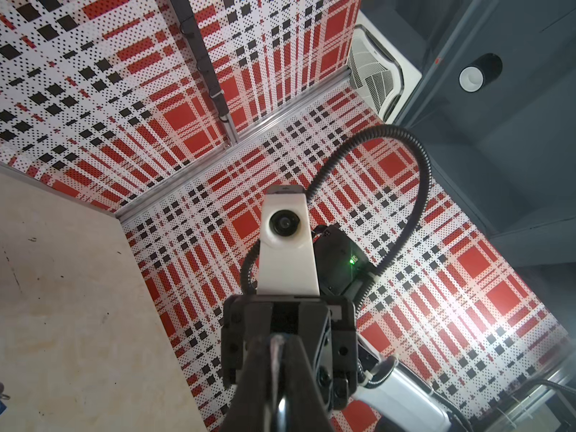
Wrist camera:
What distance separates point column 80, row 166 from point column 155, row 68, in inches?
approx 12.3 inches
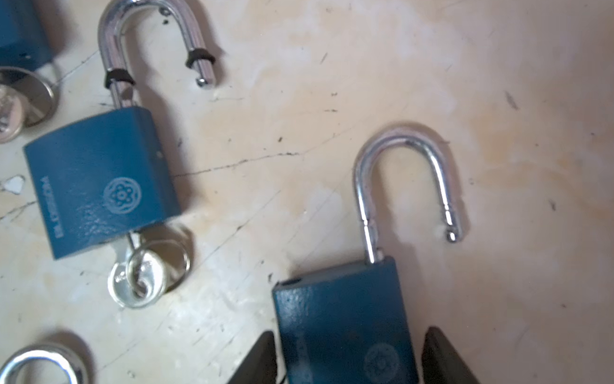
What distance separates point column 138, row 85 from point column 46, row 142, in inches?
approx 1.2 inches
